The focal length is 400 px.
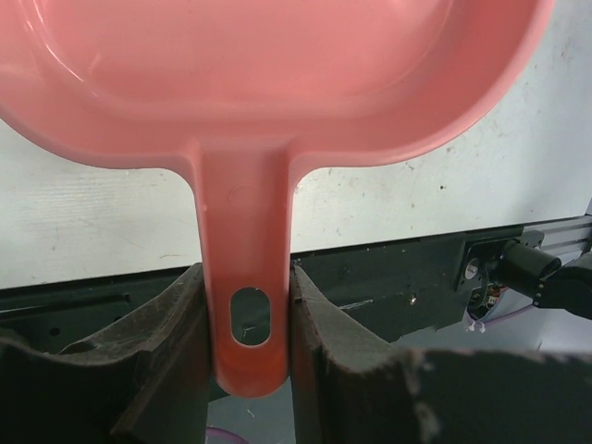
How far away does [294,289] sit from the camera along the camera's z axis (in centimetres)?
11.5

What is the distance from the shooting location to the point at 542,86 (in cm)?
49.5

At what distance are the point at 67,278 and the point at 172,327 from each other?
202 millimetres

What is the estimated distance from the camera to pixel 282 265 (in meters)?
0.110

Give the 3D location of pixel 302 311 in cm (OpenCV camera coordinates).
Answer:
(0.1, 2.2, 9.9)

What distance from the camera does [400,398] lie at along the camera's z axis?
1.69 inches

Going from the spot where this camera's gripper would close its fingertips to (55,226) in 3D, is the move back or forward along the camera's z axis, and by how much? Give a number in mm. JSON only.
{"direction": "forward", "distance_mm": 84}

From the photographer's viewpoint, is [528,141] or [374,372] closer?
[374,372]

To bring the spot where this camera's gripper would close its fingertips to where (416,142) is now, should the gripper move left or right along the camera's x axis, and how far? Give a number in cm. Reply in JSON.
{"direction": "right", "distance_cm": 4.7}

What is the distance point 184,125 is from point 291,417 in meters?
0.411

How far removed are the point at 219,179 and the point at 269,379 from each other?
6.4 centimetres

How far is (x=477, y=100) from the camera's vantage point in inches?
3.92

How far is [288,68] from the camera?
0.370 feet

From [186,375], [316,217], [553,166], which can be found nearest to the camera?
[186,375]

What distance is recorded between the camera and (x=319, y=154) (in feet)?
0.330

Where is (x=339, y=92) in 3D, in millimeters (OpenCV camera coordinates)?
(12, -37, 116)

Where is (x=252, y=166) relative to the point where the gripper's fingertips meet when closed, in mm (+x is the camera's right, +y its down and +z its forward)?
(6, -33, -49)

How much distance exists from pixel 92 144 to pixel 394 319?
444 millimetres

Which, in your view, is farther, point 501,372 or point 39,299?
point 39,299

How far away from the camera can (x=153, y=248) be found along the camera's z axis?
0.901 feet

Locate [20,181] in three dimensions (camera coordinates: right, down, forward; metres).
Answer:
(-0.156, -0.023, 0.213)

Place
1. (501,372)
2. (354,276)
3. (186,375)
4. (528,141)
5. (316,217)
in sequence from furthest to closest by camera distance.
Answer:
1. (528,141)
2. (354,276)
3. (316,217)
4. (186,375)
5. (501,372)

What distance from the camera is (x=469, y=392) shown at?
33 mm

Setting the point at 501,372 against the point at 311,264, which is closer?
the point at 501,372

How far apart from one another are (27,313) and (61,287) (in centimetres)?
2.5

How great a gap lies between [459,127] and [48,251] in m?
0.238

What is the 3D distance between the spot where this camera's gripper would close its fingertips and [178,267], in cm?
16.1
